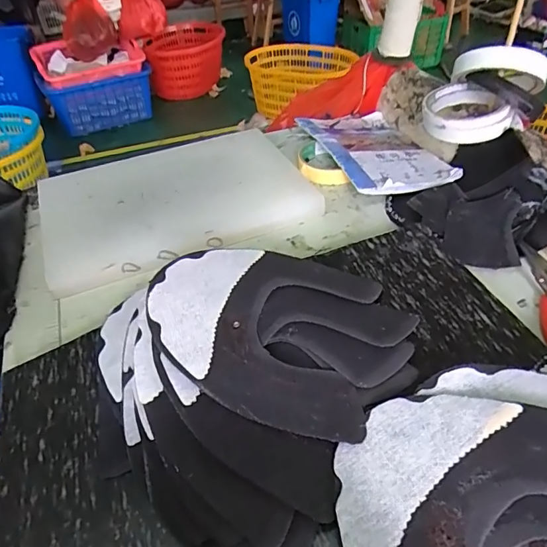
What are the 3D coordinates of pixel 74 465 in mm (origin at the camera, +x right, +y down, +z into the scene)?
(-134, 129, 299)

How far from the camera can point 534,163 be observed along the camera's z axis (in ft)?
1.450

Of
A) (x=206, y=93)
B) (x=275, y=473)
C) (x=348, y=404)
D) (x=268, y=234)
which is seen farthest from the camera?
(x=206, y=93)

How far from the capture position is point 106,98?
7.048 ft

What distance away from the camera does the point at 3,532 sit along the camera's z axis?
27.2 centimetres

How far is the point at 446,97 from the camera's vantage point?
49.9 cm

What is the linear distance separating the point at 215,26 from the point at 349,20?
756 millimetres

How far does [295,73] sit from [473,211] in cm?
178.6

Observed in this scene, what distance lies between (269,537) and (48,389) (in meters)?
0.208

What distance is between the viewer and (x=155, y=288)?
34.8 cm

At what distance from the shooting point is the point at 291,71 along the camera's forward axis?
6.650 ft

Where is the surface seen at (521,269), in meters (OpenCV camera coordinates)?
(0.236, -0.004, 0.422)

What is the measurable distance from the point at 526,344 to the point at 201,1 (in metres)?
2.440

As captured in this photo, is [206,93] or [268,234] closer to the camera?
[268,234]

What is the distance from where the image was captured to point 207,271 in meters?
0.366

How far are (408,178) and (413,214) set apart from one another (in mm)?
62

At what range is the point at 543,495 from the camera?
0.759 ft

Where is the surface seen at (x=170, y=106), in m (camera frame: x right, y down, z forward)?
(-0.542, -0.877, 2.335)

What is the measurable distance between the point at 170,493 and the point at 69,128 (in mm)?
2627

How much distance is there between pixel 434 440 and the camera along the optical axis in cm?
26.5

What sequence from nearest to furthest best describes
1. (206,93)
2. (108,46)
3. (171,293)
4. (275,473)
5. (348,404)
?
(275,473)
(348,404)
(171,293)
(108,46)
(206,93)

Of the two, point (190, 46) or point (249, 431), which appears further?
point (190, 46)

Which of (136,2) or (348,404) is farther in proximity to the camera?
(136,2)
